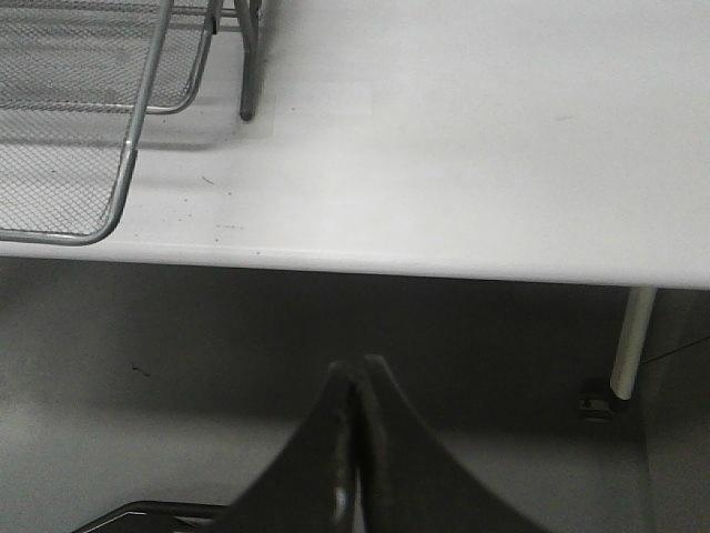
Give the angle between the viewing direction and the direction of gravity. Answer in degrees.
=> Roughly 20°.
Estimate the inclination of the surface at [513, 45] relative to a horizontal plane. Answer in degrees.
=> Roughly 0°.
